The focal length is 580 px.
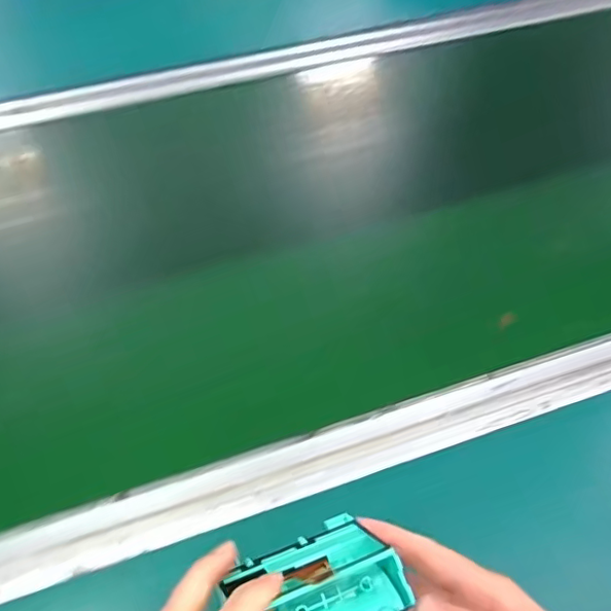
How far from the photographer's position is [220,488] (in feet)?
1.23

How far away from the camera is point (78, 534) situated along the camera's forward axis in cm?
34.8

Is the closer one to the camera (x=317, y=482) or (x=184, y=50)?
(x=317, y=482)

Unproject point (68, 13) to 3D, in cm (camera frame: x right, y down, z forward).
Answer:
(-39.9, -48.0, 104.8)

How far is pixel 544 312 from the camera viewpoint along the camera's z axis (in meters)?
0.70

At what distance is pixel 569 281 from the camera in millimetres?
684

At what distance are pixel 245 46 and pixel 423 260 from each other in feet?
2.57

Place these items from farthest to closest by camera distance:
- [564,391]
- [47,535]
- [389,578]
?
1. [564,391]
2. [47,535]
3. [389,578]

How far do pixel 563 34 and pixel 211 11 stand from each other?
0.80m

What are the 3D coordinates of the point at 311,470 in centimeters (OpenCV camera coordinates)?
(0.3, 11.4, 38.6)

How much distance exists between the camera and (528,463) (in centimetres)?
44.3

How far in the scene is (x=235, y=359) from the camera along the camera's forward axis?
890 millimetres

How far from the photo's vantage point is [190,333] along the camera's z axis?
34.92 inches

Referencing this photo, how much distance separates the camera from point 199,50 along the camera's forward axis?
1.20 meters

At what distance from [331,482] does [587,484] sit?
0.20 metres

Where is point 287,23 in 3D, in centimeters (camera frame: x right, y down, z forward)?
(-3.5, -51.5, 115.9)

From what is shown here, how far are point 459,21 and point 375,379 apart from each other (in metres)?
0.51

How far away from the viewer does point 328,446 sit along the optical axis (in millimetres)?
393

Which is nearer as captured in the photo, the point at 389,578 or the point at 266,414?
the point at 389,578

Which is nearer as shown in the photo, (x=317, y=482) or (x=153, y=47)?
(x=317, y=482)

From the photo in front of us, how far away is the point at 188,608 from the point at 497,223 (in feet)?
5.11

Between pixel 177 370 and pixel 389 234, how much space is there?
3.168 ft

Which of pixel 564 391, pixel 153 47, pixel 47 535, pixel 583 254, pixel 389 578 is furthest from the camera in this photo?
pixel 153 47
